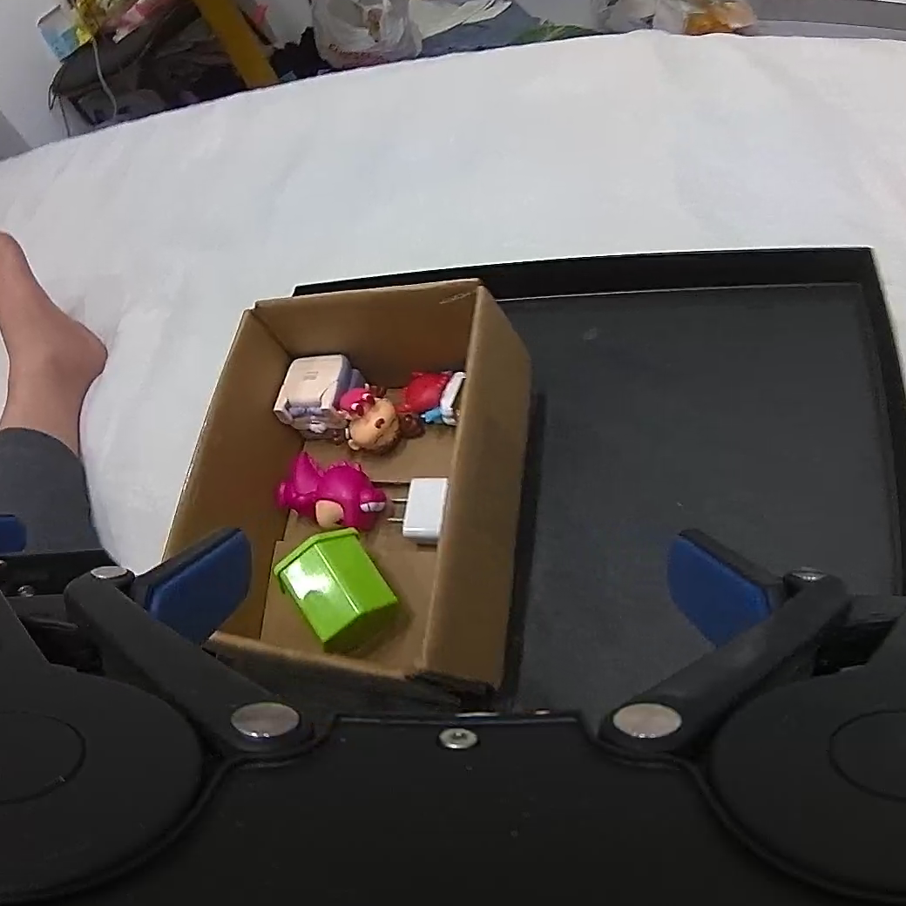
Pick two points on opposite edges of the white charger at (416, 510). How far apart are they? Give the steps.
Physical size: about 3.6 cm
Edges: (412, 540), (422, 478)
Size in pixels = sqrt((422 - 412)^2 + (540 - 478)^2) = 63 px
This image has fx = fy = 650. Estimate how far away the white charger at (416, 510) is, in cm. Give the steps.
Depth = focal length * physical size / size in pixels = 650 * 3.6 / 63 = 37.1 cm
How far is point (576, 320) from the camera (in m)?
0.431
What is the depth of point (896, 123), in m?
0.436
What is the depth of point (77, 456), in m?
0.524
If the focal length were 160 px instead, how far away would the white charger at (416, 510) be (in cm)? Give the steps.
Depth = focal length * physical size / size in pixels = 160 * 3.6 / 63 = 9.1 cm
